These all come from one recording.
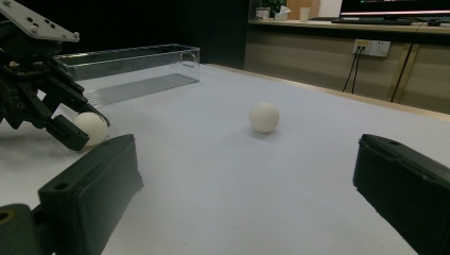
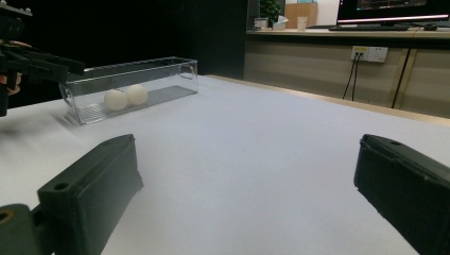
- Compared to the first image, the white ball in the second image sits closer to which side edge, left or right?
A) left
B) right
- A
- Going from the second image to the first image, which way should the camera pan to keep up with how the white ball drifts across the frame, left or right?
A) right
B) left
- A
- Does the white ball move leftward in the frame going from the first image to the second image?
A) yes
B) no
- A
